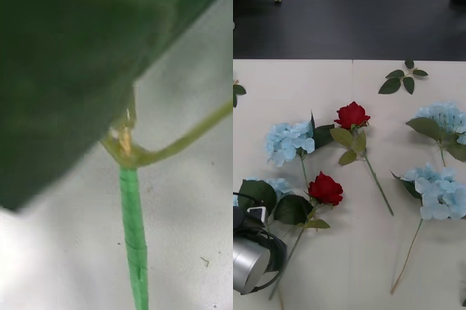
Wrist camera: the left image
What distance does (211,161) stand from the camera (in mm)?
82

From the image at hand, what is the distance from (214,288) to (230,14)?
7.0 centimetres

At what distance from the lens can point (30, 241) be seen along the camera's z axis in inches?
3.41

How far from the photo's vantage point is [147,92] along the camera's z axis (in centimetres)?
7.7

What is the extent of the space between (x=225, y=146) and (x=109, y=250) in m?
0.040

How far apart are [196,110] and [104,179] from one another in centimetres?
2.7

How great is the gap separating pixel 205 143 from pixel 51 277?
5.5 centimetres

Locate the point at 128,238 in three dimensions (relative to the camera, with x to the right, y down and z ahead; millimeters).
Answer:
(3, 22, 87)

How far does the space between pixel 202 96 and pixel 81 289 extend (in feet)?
0.201

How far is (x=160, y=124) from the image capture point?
0.079m

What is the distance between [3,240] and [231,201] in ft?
0.200

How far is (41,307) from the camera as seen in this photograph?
93mm

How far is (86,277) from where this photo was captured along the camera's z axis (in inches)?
3.56

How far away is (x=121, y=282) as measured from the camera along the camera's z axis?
9.1 cm

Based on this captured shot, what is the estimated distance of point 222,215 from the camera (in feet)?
0.282

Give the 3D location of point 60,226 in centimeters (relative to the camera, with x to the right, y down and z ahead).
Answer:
(-1.5, 1.9, 8.6)

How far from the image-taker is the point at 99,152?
82 mm

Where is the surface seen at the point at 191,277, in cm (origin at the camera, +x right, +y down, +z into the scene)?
(2.1, 3.5, 9.1)
